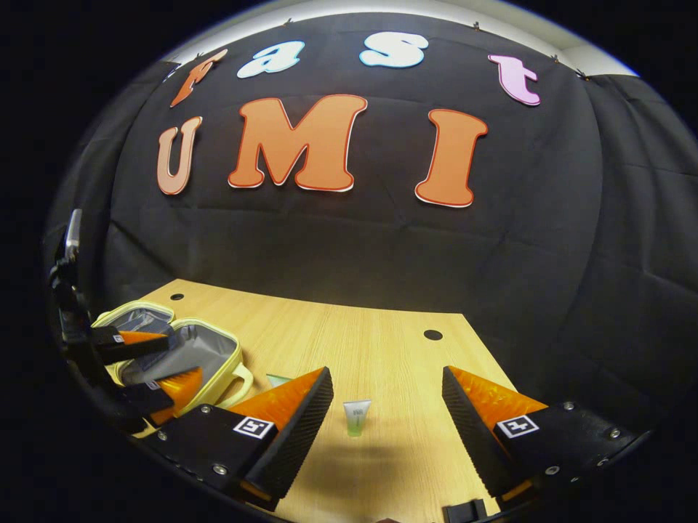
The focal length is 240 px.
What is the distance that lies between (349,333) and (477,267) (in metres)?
0.407

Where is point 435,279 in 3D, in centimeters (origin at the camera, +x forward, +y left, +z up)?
(63.6, -24.2, -5.3)

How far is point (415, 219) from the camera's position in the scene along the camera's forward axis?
0.581m

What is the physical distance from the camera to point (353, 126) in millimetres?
504

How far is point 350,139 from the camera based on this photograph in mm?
518

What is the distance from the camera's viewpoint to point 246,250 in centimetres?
67.0

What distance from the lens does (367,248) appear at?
625mm

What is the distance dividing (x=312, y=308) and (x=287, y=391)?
0.572 meters

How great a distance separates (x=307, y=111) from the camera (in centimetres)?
49.7

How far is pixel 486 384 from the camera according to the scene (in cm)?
9.5

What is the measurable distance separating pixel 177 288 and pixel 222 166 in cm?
48.4

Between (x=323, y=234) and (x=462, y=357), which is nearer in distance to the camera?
(x=462, y=357)

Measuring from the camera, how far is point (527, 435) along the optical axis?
0.040 meters

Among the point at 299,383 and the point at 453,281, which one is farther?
the point at 453,281

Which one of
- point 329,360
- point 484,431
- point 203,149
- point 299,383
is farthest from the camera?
point 203,149

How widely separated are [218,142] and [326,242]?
1.624ft

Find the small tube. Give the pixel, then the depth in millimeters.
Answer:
(356, 418), 258 millimeters

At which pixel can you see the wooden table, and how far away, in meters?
(382,349), 0.501 meters

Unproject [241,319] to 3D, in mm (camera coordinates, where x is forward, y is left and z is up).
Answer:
(570, 286, -163)
